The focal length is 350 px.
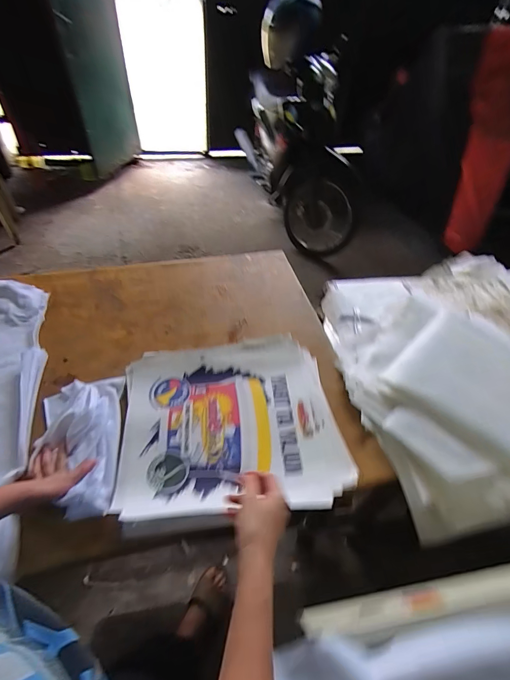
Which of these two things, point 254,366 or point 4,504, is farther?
point 254,366

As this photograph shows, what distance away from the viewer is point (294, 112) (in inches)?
84.34

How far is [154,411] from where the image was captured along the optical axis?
705 millimetres

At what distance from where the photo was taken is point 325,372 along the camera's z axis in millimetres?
803

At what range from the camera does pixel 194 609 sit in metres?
0.98

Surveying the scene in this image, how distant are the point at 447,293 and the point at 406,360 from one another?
0.47 meters

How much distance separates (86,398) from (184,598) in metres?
0.82

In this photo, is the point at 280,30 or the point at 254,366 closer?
the point at 254,366

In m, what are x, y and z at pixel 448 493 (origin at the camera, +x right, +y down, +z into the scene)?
(0.350, 0.278, 0.629)

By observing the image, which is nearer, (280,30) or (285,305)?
(285,305)

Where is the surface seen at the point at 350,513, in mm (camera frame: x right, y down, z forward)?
(309, 562, 1124)

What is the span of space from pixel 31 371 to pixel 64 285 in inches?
11.75

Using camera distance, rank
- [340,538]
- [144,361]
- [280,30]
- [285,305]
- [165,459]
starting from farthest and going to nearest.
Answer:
[280,30]
[340,538]
[285,305]
[144,361]
[165,459]

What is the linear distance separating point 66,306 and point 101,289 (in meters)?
0.10

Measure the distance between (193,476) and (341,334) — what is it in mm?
557

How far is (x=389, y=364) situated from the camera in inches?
31.36

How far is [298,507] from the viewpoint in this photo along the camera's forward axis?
596mm

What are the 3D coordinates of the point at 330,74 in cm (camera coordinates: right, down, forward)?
(44.7, -156.8, 204.9)

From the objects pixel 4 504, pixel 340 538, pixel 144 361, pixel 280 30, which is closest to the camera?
pixel 4 504

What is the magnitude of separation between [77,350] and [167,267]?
0.35 metres

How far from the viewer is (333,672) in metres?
0.37

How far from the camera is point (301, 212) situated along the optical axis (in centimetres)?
227.8

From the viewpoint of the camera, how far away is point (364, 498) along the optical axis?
1120 mm
